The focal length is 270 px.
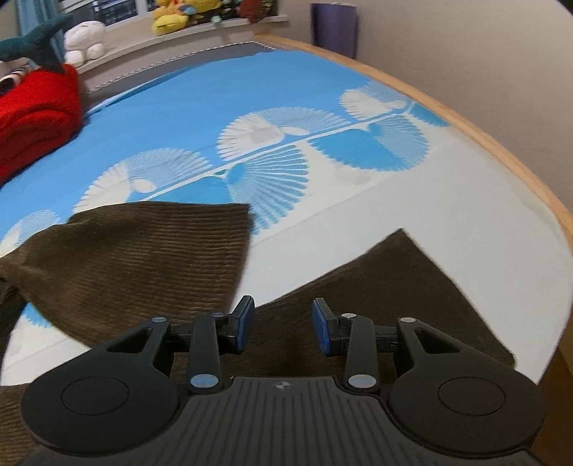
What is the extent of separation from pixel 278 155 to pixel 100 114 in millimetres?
661

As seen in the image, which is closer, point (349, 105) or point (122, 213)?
point (122, 213)

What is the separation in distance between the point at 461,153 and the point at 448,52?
55.3 centimetres

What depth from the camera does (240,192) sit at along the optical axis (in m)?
0.368

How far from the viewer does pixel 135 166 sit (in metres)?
0.427

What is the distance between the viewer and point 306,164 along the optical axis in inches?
15.85

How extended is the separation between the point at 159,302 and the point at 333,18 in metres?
1.203

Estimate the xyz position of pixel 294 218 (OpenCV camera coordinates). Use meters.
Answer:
(0.012, -0.028, 0.336)

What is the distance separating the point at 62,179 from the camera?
0.430m

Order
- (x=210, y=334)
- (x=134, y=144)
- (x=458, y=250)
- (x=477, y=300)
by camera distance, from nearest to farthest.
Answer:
(x=210, y=334), (x=477, y=300), (x=458, y=250), (x=134, y=144)

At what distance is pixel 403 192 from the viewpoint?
361 mm

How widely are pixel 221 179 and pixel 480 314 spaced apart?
39.3 cm

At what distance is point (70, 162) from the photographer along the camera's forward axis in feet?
1.541

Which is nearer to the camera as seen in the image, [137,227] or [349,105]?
[137,227]

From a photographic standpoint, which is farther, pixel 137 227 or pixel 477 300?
pixel 137 227

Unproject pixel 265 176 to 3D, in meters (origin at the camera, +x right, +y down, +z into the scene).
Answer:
(-0.027, -0.095, 0.388)

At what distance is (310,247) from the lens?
0.309 metres

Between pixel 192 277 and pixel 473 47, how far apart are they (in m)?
1.005

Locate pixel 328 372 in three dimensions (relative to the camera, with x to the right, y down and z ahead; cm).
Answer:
(3.9, 11.7, 21.6)

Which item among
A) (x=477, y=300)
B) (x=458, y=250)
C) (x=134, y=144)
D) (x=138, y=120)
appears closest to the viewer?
(x=477, y=300)

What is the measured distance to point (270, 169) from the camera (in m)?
0.397

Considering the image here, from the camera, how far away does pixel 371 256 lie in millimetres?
295

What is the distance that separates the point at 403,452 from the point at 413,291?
0.262m
